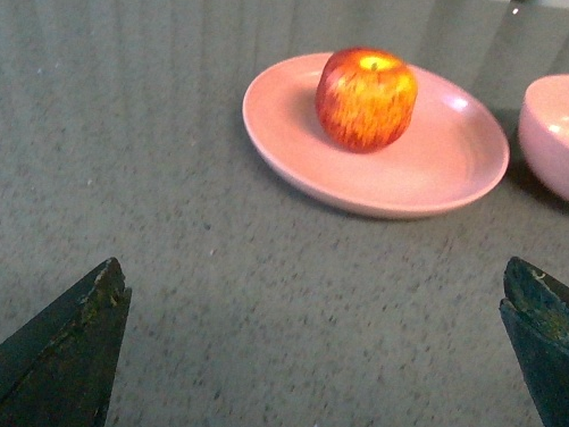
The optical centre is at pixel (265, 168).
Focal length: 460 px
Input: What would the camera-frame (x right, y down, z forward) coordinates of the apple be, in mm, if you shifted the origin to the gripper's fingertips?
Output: 58, -74, 194
